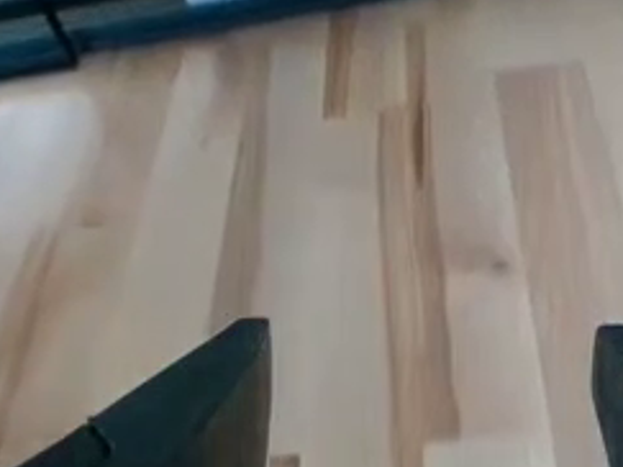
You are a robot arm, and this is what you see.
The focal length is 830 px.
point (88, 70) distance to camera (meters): 0.498
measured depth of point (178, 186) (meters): 0.410
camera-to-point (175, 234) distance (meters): 0.387
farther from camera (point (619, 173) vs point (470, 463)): point (619, 173)
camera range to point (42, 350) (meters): 0.361
